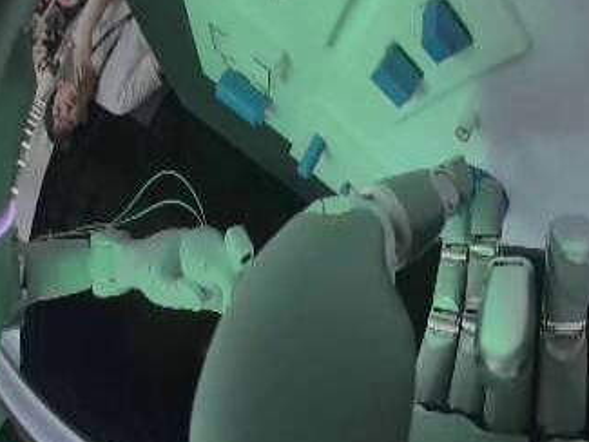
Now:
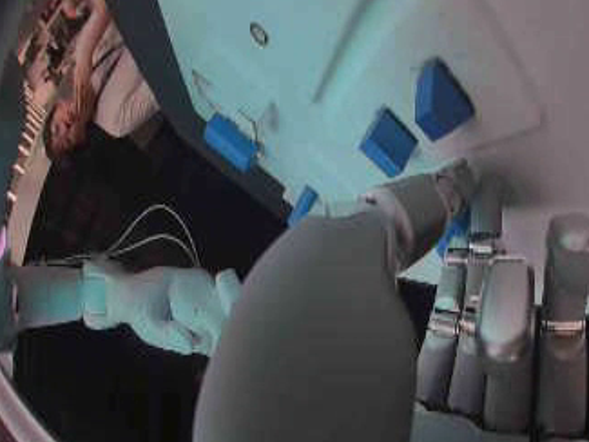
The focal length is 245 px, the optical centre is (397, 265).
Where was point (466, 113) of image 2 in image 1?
[465, 41]
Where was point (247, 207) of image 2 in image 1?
[252, 172]
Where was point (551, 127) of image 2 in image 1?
[540, 55]
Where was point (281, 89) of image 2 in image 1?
[296, 36]
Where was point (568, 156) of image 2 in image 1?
[556, 82]
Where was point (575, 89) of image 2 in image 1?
[558, 19]
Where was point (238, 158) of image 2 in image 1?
[248, 113]
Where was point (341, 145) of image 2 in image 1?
[351, 87]
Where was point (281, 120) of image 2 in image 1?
[293, 70]
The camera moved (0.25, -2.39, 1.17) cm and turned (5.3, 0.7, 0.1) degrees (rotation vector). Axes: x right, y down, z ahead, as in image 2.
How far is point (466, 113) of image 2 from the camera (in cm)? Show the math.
Same point in image 1: (465, 41)
Lens distortion: too large to triangulate
Depth ≈ 8.1 cm
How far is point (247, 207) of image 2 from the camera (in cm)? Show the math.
Same point in image 1: (252, 172)
Lens distortion: too large to triangulate
Depth ≈ 61.9 cm
